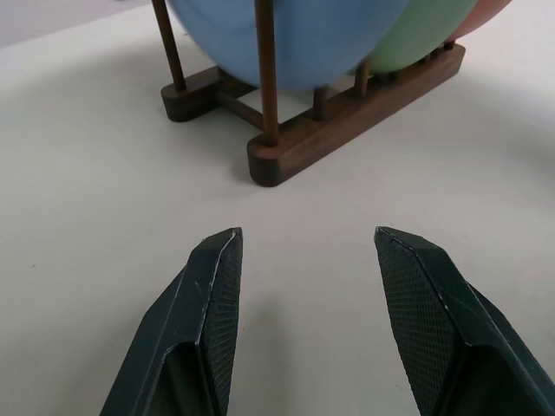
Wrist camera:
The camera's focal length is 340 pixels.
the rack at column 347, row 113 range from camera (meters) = 0.211
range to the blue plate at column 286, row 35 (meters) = 0.152
